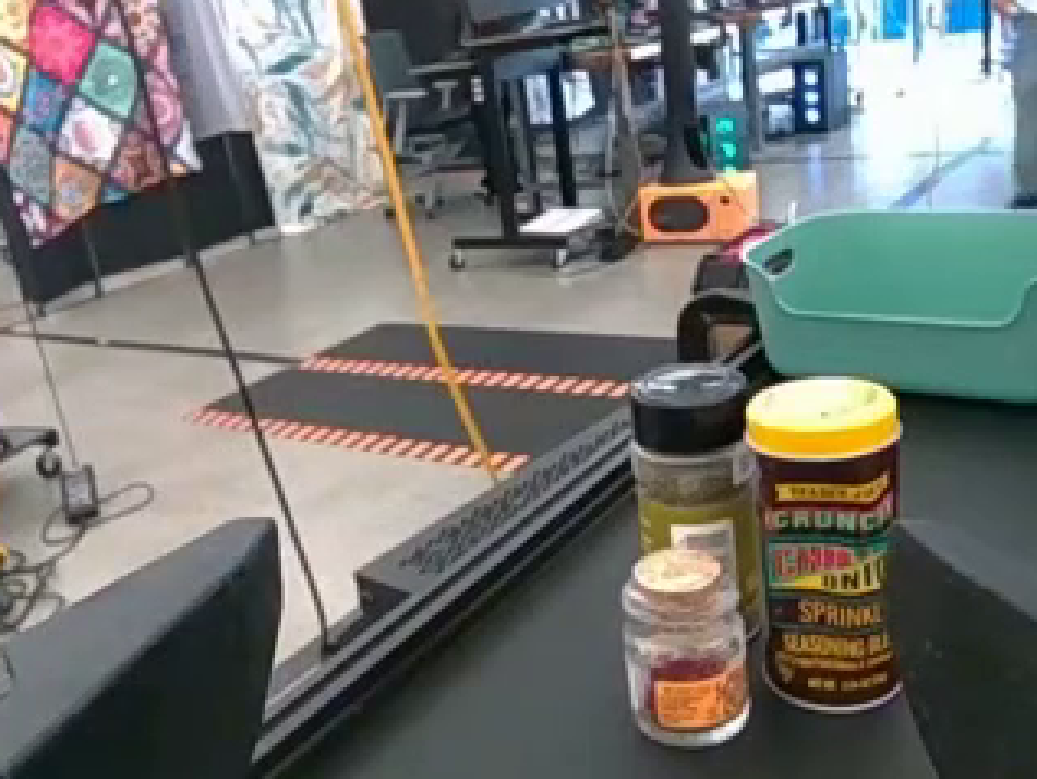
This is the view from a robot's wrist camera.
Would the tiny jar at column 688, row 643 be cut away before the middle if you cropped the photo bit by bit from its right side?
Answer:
yes
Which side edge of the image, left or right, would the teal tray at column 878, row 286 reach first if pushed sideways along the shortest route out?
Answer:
right
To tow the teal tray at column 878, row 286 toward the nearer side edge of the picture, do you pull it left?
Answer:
no
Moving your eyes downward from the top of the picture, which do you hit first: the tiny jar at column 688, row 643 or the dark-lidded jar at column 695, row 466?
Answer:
the dark-lidded jar
